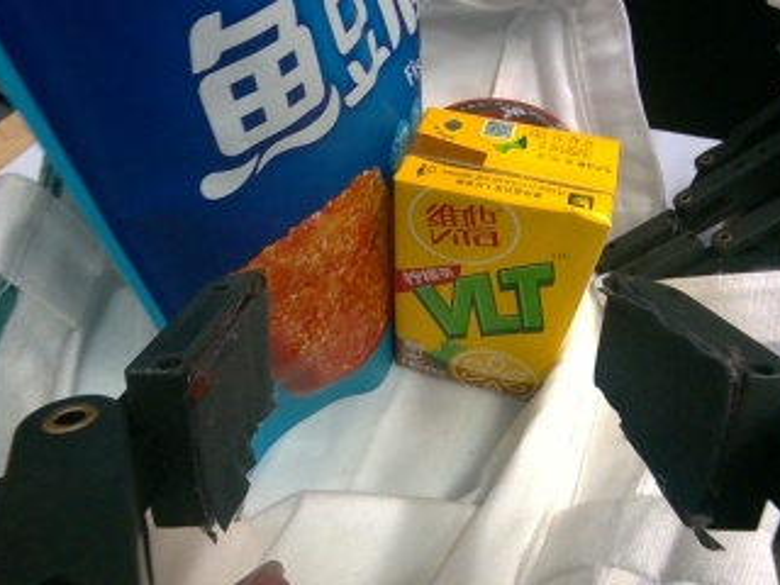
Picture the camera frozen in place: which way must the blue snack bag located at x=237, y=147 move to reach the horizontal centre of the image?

right

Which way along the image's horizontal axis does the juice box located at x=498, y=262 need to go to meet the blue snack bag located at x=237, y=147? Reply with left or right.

left

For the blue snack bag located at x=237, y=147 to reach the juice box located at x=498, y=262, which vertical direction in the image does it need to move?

down

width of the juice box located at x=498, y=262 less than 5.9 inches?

yes

